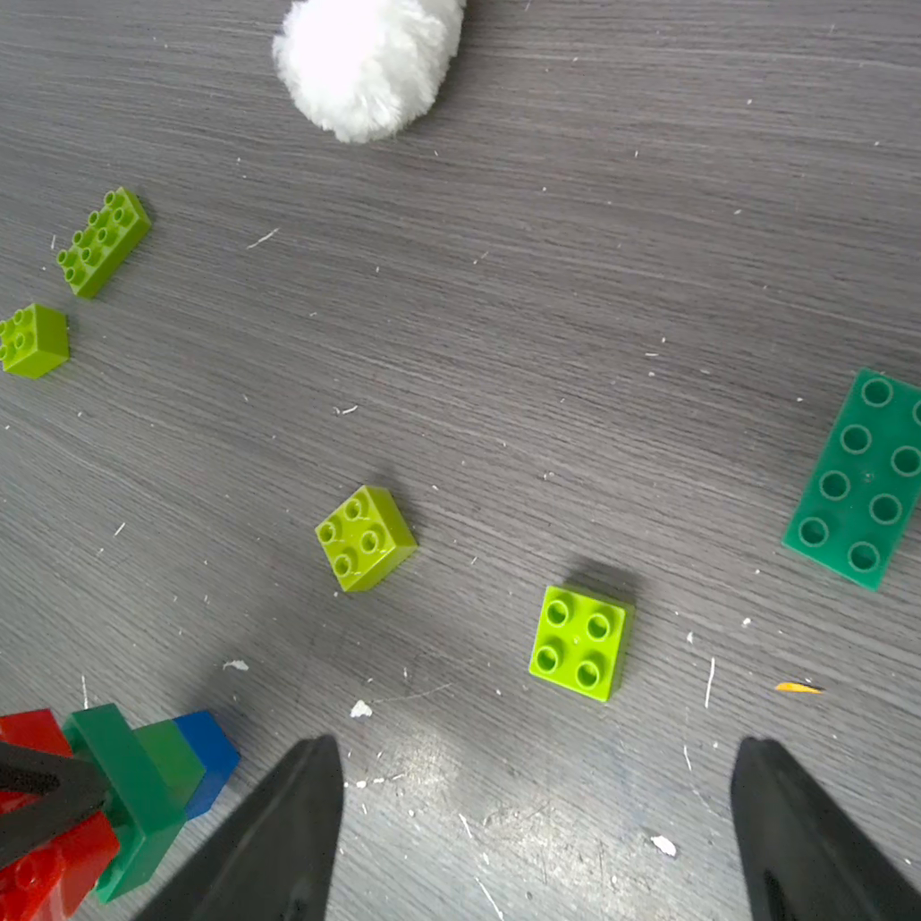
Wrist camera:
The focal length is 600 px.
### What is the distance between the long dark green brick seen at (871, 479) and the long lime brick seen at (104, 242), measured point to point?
452 mm

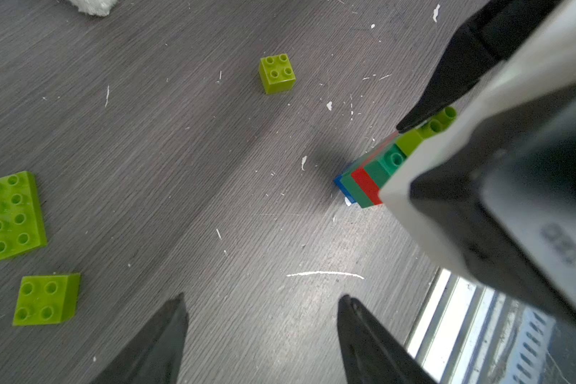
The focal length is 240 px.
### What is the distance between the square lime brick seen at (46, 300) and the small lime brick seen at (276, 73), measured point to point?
270 mm

